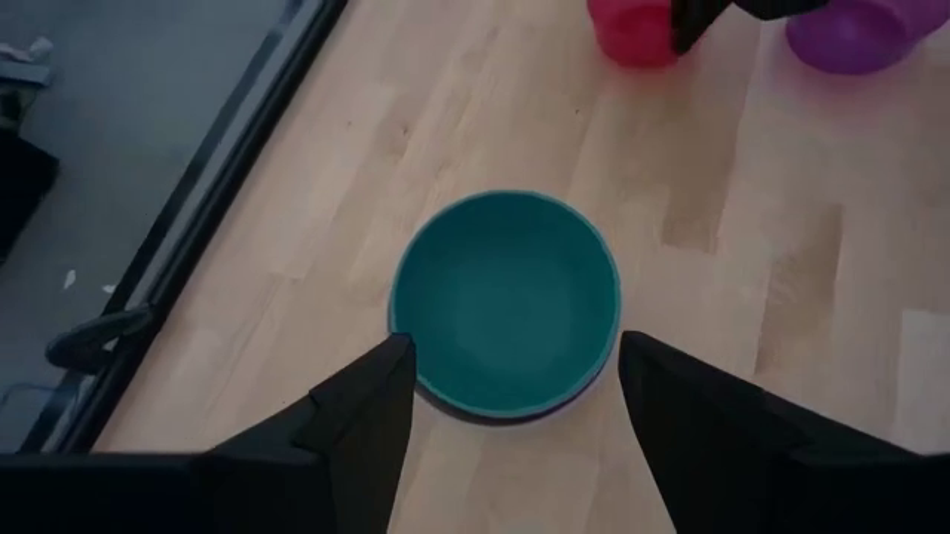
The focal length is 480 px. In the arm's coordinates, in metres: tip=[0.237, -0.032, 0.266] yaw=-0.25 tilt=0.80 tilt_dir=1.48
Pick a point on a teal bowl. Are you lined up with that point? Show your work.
Teal bowl: at (505, 301)
Going straight down, the gripper lands at: (554, 454)
Gap right in the image ≈ -0.028 m
Gap up in the image ≈ 0.101 m
Image right, in the arm's axes = (cos(yaw), sin(yaw)) = (cos(-0.25), sin(-0.25)) = (0.969, -0.247)
Image up, in the arm's axes = (-sin(yaw), cos(yaw)) = (0.247, 0.969)
Move = gap right × image right + gap up × image up = -0.028 × (0.969, -0.247) + 0.101 × (0.247, 0.969) = (-0.002, 0.105) m
Goal = tip + move = (0.237, -0.032) + (-0.002, 0.105) = (0.235, 0.073) m
Distance to move = √((-0.002)² + 0.105²) = 0.105 m
Lined up (within 0.02 m)? 0.105 ≥ 0.02, so no
